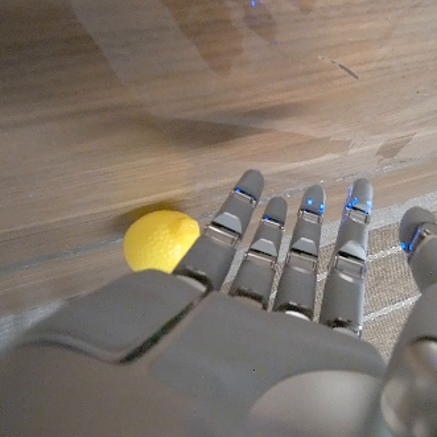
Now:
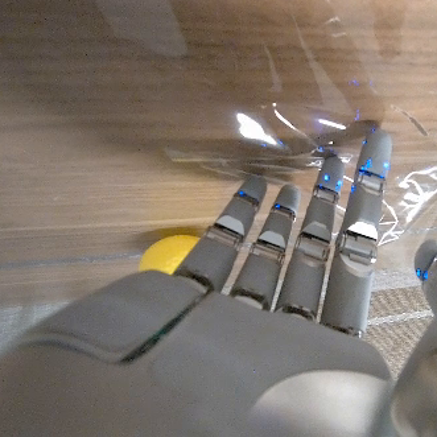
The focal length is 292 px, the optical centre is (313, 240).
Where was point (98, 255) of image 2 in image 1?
[80, 246]
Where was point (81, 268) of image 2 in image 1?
[66, 262]
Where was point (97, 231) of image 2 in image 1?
[75, 222]
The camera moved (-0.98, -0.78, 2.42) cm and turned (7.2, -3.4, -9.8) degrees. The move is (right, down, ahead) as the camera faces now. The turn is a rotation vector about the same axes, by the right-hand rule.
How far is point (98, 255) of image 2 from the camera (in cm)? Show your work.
In image 1: (80, 246)
Lens distortion: small
Corrected for the turn = (80, 246) rotated by (-7.2, 3.4, 9.8) degrees = (106, 245)
Disparity in y = 245 - 255 = -10 px
Pixels from centre = 245 - 240 = 5 px
Depth = (focal length × move down - pixels from centre × move ahead) / disparity = (292 × (-0.78) - 5 × 2.42) / (-10) = (-227.76 - 12.1) / (-10) = -239.86 / (-10) = 24.0 cm
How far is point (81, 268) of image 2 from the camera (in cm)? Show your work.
In image 1: (66, 262)
Lens distortion: small
Corrected for the turn = (66, 262) rotated by (-7.2, 3.4, 9.8) degrees = (89, 258)
Disparity in y = 258 - 268 = -10 px
Pixels from centre = 258 - 240 = 18 px
Depth = (focal length × move down - pixels from centre × move ahead) / disparity = (292 × (-0.78) - 18 × 2.42) / (-10) = (-227.76 - 43.56) / (-10) = -271.32 / (-10) = 27.1 cm
